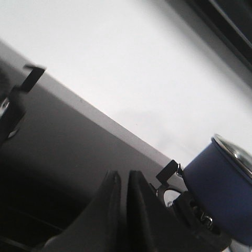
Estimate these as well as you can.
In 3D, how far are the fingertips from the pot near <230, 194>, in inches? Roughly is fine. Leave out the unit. 11
